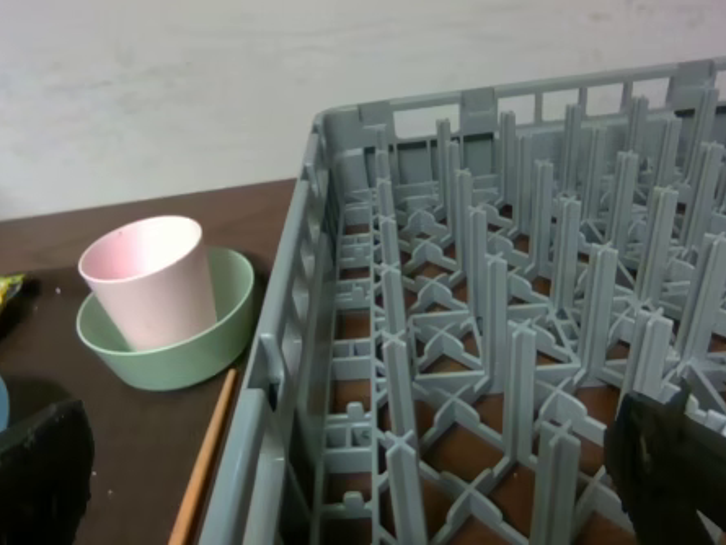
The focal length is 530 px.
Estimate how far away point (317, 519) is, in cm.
23.6
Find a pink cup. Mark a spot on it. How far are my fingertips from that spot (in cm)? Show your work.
Where the fingertips would meet: at (340, 443), depth ≈ 9.5 cm
Pink cup: at (152, 243), depth ≈ 35.2 cm
Forward = object depth - fingertip depth = 35.2 - 9.5 = 25.7 cm
Right of the fingertips ≈ -12.5 cm
Down from the fingertips ≈ -3.8 cm
Distance = sqrt(forward^2 + right^2 + down^2) = sqrt(25.7^2 + (-12.5)^2 + (-3.8)^2) = 28.8 cm
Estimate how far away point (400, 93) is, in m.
0.576
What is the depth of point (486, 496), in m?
0.248
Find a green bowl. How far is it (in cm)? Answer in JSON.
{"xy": [167, 367], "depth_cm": 31.6}
